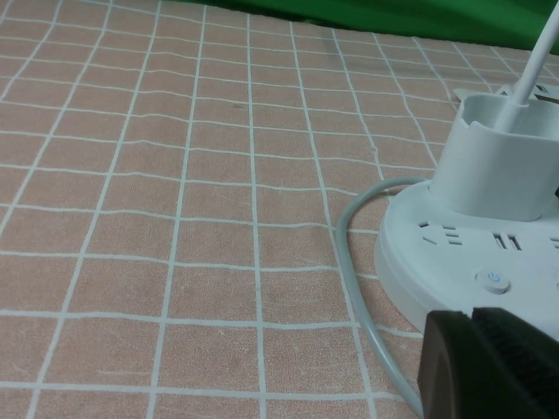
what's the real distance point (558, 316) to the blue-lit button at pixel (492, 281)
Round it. 3 cm.
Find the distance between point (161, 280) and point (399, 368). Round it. 14 cm.
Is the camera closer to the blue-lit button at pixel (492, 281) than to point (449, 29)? Yes.
